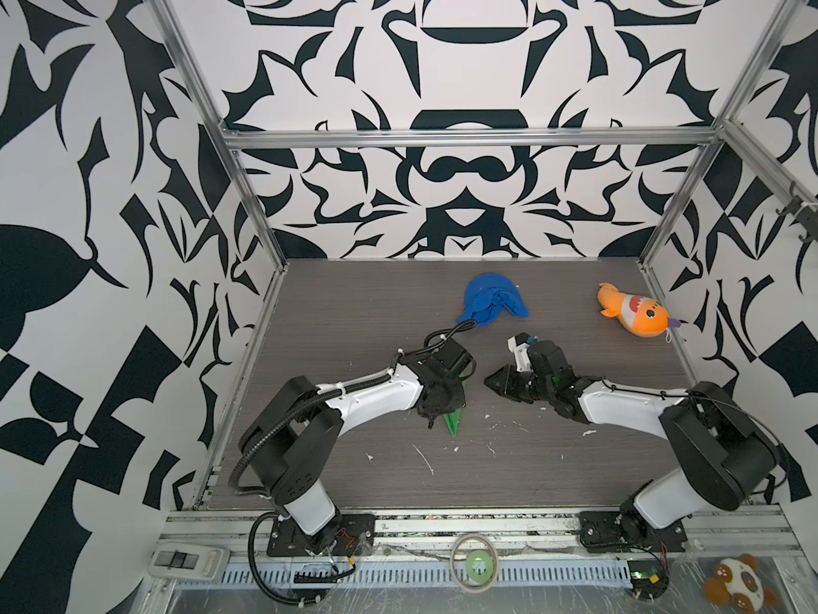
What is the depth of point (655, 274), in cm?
127.6
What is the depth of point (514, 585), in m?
0.705
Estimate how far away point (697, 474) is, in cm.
47.1
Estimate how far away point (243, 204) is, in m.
1.084
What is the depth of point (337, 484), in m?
0.834
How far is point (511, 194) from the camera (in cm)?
111.7
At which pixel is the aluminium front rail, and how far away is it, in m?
(189, 536), 0.764 m
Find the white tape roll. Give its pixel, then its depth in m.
(452, 570), 0.703 m
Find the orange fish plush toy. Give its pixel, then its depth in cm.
(644, 316), 99.8 cm
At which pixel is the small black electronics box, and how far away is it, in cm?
(650, 579), 71.8 cm
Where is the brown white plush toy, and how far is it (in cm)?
(737, 583), 67.9 cm
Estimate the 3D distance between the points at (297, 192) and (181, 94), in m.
0.330
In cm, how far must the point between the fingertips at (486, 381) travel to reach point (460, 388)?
11.7
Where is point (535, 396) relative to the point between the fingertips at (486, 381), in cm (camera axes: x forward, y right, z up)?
-12.6, 8.4, -0.2
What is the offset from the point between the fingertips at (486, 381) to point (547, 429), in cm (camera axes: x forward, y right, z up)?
-1.9, 13.7, -10.5
